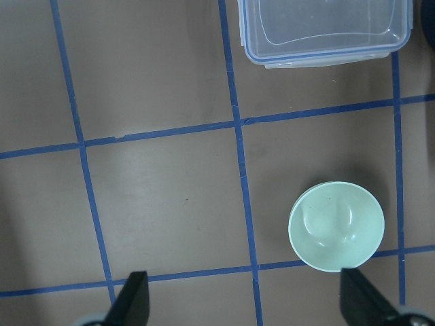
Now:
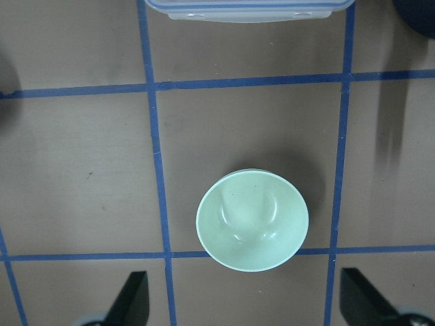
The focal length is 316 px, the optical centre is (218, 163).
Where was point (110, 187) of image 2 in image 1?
[203, 210]
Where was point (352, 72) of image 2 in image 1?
[401, 97]
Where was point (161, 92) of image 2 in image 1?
[246, 126]
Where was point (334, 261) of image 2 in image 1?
[403, 261]
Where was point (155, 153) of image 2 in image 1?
[241, 177]
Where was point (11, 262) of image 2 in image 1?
[114, 286]
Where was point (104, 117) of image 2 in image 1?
[199, 151]
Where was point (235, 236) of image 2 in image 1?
[318, 242]
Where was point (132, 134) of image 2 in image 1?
[223, 162]
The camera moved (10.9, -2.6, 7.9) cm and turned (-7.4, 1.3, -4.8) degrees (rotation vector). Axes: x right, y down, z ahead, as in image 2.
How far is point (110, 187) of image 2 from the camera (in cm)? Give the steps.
In image 1: (203, 210)
Lens distortion: small
Corrected for the turn = (203, 210) rotated by (7.4, -1.3, 4.8) degrees = (194, 167)
Disparity in x = 194 - 110 = 84 px
Pixels from centre = 194 - 218 = -24 px
Depth = (focal length · move right - pixels from centre · move ahead) / disparity = (316 · 10.9 - (-24) · 7.9) / 84 = (3444.4 - (-189.6)) / 84 = 3634 / 84 = 43.3 cm
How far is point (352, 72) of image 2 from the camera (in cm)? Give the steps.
In image 1: (401, 97)
Lens distortion: small
Corrected for the turn = (401, 97) rotated by (7.4, -1.3, 4.8) degrees = (404, 70)
Disparity in x = 404 - 352 = 52 px
Pixels from centre = 404 - 218 = 186 px
Depth = (focal length · move right - pixels from centre · move ahead) / disparity = (316 · 10.9 - 186 · 7.9) / 52 = (3444.4 - 1469.4) / 52 = 1975 / 52 = 38.0 cm
